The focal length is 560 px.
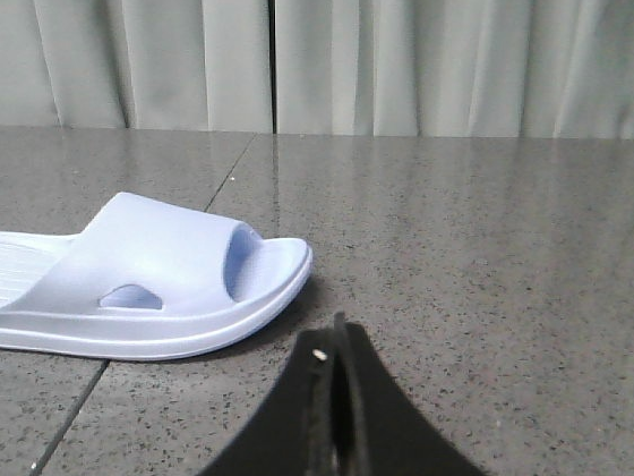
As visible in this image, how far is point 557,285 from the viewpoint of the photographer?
1.183 feet

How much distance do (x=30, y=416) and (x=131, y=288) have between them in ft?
0.233

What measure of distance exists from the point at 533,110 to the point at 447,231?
0.374 m

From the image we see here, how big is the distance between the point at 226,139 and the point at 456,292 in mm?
431

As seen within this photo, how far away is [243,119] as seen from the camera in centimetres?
75.0

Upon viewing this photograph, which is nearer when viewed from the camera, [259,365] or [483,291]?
[259,365]

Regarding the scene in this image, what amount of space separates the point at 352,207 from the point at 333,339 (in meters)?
0.380

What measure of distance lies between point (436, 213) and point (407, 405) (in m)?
0.403

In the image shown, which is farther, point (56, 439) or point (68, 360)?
point (68, 360)

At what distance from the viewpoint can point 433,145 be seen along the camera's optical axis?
2.237 ft

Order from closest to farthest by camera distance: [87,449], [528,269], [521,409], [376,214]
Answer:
[87,449]
[521,409]
[528,269]
[376,214]

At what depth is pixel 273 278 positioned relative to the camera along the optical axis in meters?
0.316

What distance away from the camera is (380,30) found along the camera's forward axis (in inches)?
26.13

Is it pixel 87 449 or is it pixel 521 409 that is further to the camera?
pixel 521 409

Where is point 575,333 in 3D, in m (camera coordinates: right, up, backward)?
(0.143, -0.053, -0.311)

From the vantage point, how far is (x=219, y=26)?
70.2cm

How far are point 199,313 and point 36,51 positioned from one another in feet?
1.975

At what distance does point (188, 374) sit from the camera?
0.279 m

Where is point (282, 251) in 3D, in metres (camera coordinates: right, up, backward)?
(-0.021, -0.008, -0.342)

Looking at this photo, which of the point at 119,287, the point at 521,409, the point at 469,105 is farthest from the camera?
the point at 469,105

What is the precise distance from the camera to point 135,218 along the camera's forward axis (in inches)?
12.51

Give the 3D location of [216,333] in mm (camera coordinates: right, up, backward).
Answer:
(-51, -48, -284)

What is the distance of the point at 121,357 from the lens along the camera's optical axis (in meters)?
0.286
